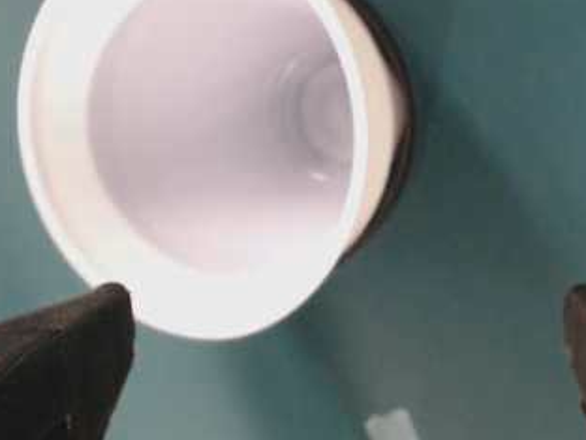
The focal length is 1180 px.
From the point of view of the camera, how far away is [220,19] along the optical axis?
0.272 meters

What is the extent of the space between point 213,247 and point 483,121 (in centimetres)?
8.9

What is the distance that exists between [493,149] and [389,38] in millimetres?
40

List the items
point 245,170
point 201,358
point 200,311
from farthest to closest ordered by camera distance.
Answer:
point 201,358, point 245,170, point 200,311

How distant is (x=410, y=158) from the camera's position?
12.17 inches

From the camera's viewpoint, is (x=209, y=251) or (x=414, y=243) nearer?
(x=209, y=251)

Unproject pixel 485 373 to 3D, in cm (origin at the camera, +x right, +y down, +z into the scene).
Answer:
(5.3, 4.2, 31.9)

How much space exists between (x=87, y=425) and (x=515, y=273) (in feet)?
0.717

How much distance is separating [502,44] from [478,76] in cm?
1.1

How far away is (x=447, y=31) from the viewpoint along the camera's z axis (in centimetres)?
31.5

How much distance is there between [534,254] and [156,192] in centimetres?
10.7

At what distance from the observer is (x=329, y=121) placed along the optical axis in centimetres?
31.6

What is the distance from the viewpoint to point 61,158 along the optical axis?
252 mm

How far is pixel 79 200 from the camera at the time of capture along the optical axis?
0.253 m

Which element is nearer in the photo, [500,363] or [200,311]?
[200,311]

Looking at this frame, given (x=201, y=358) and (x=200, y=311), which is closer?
(x=200, y=311)

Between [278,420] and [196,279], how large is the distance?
8.7cm

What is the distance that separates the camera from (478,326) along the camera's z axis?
0.319 m

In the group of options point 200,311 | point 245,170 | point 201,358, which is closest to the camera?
point 200,311

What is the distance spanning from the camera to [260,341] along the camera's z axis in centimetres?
32.9

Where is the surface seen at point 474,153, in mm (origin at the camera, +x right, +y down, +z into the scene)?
(49, -18, 316)

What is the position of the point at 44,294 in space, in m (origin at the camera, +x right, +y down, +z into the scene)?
(-0.070, 0.021, 0.339)

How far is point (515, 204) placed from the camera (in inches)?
12.41
